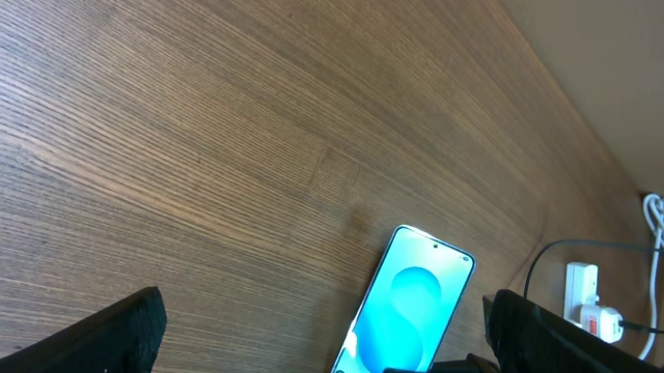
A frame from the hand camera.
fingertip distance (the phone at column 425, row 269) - 200 mm.
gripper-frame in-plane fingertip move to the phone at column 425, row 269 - 77 mm to the right and 110 mm down.
